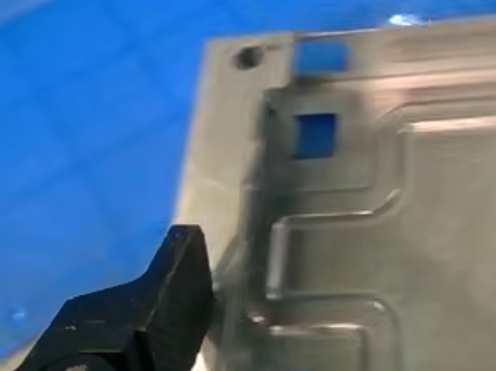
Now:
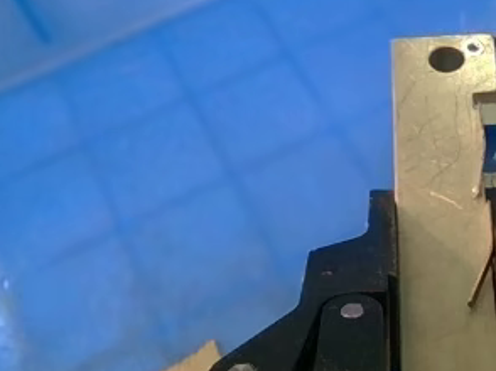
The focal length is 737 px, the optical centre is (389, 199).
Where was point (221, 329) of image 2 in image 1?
hidden
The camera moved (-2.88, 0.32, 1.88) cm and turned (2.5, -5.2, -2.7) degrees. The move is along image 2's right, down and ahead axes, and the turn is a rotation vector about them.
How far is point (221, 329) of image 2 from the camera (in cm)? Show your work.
Same point in image 1: hidden, so can't triangulate
Depth by eye ~ 19.8 cm
